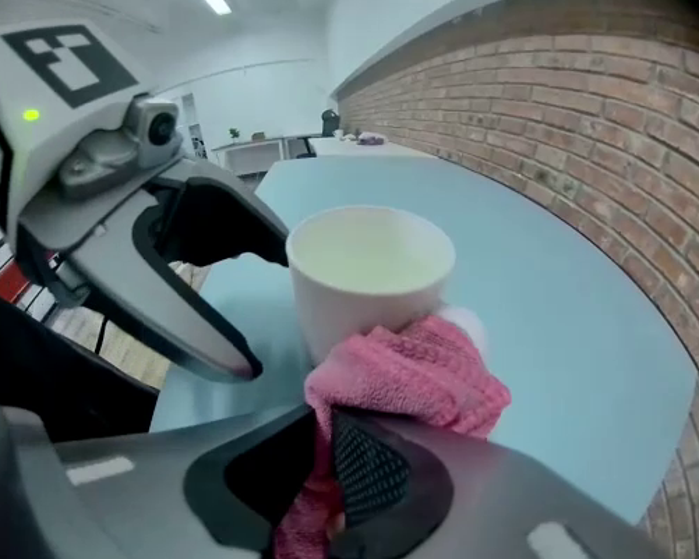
Say which is nearer to the lens: the surface at x=279, y=425 or the surface at x=156, y=240.
the surface at x=279, y=425
How far into the scene is the surface at x=313, y=315, counting from the camera? Report lengths in cm. Roughly is fine. Spell it out.
eleven centimetres
What distance separates the pink cloth at x=413, y=374 from the camera? Report lengths in cm. Roughly is fine. Spell it out.
nine centimetres
depth of the surface at x=522, y=301
Report lengths in cm. Roughly is fine. Spell it out.
twenty centimetres
